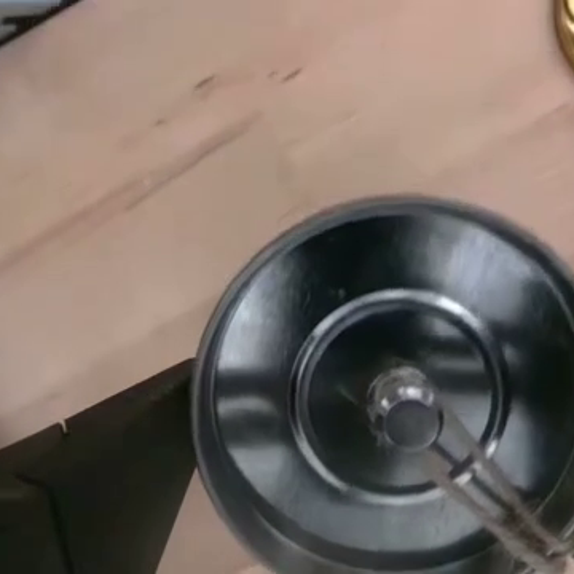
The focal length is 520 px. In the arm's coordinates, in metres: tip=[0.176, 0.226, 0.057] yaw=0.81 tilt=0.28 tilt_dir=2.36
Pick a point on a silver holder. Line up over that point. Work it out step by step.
Silver holder: pixel (399, 399)
Spot straight below the gripper: (397, 377)
Offset right in the image ≈ -0.002 m
Offset up in the image ≈ 0.004 m
Image right, in the arm's axes = (cos(yaw), sin(yaw)) = (cos(0.81), sin(0.81)) = (0.689, 0.724)
Image up, in the arm's axes = (-sin(yaw), cos(yaw)) = (-0.724, 0.689)
Move = offset right × image right + offset up × image up = -0.002 × (0.689, 0.724) + 0.004 × (-0.724, 0.689) = (-0.004, 0.001) m
Target = tip + move = (0.176, 0.226) + (-0.004, 0.001) = (0.172, 0.227) m
Distance to move = √((-0.004)² + 0.001²) = 0.004 m
Lined up before moving (within 0.02 m)? 0.004 < 0.02, so yes
